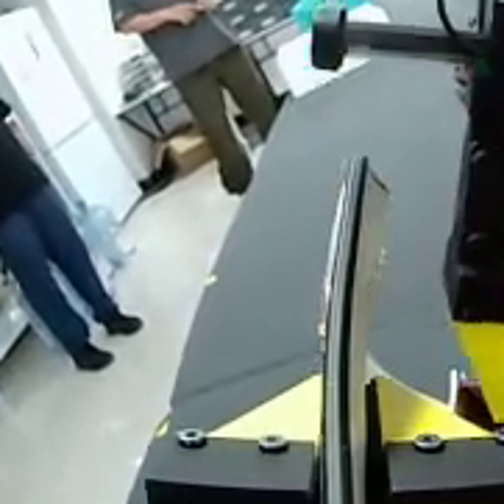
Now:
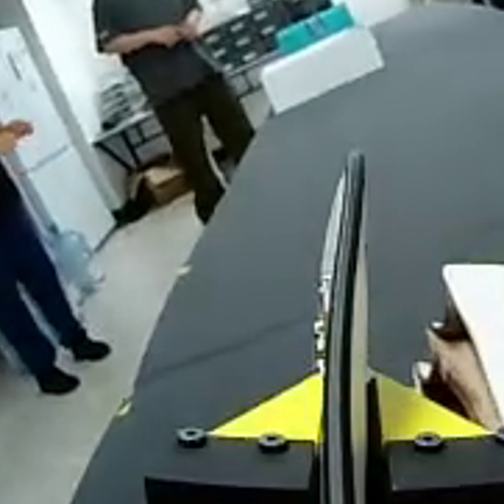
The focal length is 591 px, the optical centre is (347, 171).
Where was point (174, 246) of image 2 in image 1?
[201, 215]
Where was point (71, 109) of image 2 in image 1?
[92, 84]
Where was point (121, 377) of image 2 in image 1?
[158, 352]
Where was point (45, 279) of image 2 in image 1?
[76, 256]
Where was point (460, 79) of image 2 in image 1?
hidden
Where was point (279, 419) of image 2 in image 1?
on the gripper
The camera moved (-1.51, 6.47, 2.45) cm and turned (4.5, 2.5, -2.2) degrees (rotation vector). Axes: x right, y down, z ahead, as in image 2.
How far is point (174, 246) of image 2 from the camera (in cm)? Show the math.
Match in image 1: (201, 215)
Lens distortion: too large to triangulate
Depth by eye ≈ 402.7 cm
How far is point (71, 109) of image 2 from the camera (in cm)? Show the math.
Match in image 1: (92, 84)
Lens distortion: too large to triangulate
Depth by eye ≈ 503.5 cm
